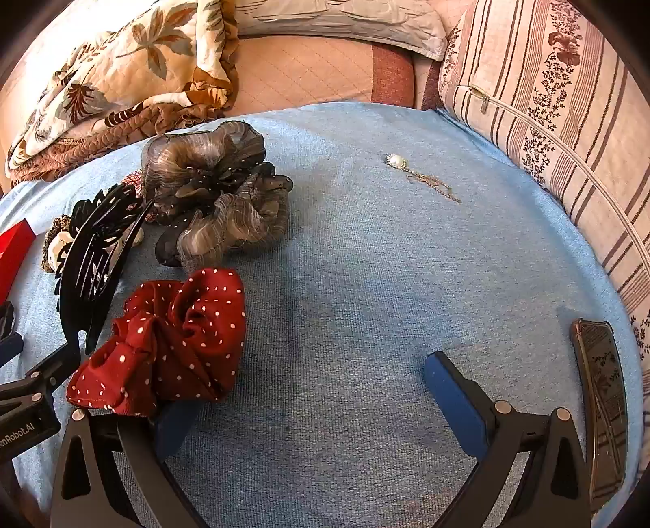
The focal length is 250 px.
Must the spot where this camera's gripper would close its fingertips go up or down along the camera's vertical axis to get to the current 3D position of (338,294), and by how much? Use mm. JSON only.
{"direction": "up", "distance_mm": 29}

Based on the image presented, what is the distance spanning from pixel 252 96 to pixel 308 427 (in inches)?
18.29

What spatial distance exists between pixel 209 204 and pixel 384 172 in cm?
15.3

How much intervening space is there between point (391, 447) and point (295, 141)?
0.901 ft

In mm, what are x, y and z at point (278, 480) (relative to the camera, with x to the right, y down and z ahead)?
(-17, 81, 75)

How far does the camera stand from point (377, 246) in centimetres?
15.1

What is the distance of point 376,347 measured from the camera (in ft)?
0.369

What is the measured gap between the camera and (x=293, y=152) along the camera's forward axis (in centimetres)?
22.3

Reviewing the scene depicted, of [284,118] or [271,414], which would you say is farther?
[284,118]

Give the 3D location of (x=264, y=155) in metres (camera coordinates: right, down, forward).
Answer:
(-0.036, -0.078, 0.140)

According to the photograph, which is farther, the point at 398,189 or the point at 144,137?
the point at 144,137

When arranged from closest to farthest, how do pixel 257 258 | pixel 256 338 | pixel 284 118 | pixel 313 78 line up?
1. pixel 256 338
2. pixel 257 258
3. pixel 284 118
4. pixel 313 78

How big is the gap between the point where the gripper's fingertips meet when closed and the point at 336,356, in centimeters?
2.0

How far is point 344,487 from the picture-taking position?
0.241ft

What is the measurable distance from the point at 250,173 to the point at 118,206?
8.8cm

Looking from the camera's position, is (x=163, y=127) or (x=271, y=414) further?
(x=163, y=127)

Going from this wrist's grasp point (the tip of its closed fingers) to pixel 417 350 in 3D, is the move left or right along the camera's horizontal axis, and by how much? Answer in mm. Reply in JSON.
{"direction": "right", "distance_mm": 46}

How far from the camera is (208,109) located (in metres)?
0.311

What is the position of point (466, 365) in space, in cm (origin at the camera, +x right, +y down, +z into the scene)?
(7.3, 4.3, 10.5)

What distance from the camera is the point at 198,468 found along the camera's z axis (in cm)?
7.4

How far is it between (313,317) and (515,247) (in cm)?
17.3

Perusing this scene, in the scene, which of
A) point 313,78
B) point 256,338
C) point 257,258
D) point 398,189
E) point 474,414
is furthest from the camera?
point 313,78

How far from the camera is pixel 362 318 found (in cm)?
12.1

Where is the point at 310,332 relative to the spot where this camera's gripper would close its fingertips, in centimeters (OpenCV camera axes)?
(-0.6, -1.1, -1.3)

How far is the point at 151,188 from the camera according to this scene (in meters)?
0.117

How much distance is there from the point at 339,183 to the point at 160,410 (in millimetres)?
188

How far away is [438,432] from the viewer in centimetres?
8.6
